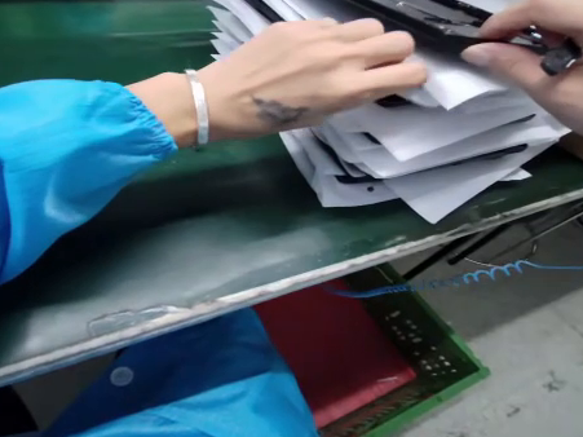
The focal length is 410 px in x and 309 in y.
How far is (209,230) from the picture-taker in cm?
27.9

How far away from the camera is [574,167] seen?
43.0 cm

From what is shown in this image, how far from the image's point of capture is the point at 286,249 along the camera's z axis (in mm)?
280

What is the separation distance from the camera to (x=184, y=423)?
0.337 meters

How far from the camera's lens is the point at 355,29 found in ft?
0.659

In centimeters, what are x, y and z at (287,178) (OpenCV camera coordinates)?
(-0.5, -4.4, 32.6)

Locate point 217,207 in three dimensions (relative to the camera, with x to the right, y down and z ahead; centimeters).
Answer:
(-5.6, -1.2, 29.7)

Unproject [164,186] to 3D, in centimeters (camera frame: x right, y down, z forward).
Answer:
(-9.7, -3.3, 30.1)

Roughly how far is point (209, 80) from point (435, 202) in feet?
0.683

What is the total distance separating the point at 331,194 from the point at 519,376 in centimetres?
102.5

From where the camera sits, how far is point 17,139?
0.431ft

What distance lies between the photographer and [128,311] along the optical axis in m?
0.229

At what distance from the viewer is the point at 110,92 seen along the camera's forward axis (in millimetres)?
163

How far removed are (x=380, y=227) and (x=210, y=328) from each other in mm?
238

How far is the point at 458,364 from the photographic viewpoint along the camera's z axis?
0.839 meters
